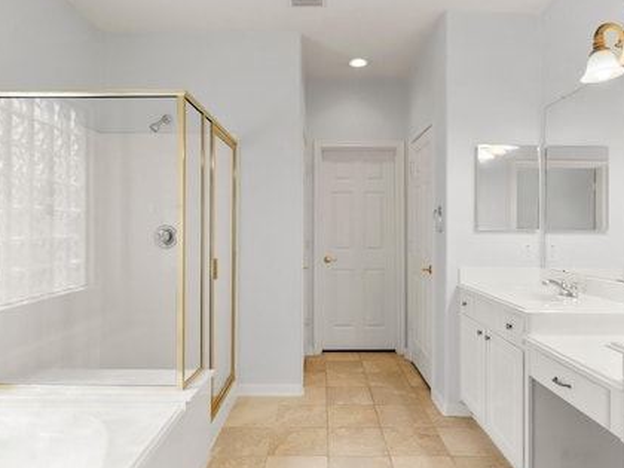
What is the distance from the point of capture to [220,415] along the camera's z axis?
9.37 ft

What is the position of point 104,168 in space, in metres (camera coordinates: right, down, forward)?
(-1.01, -0.32, 2.28)

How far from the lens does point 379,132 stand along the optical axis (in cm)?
436

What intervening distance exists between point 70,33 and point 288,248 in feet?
6.44

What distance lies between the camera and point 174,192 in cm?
219

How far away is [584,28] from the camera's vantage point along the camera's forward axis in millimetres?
2455

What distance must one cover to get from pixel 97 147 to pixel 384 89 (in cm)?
289

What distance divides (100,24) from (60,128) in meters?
1.40

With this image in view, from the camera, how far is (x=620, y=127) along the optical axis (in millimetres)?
2116

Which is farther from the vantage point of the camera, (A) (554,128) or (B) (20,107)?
(A) (554,128)

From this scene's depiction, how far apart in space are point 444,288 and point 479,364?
22.3 inches

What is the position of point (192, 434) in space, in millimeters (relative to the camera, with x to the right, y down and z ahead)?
(-530, 892, 2065)

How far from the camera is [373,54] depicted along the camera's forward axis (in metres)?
3.63

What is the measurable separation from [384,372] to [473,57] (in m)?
2.55

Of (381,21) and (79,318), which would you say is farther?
(381,21)

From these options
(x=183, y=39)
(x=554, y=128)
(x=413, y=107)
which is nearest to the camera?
(x=554, y=128)

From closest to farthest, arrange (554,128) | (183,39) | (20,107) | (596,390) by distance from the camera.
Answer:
(596,390) < (20,107) < (554,128) < (183,39)

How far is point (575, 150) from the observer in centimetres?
255

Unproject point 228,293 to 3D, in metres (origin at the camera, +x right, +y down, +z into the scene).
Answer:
(-0.56, 0.40, 3.11)

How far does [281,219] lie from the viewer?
333 centimetres

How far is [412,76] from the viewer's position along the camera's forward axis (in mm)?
4078

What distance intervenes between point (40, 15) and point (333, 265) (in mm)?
3009

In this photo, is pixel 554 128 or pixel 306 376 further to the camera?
pixel 306 376
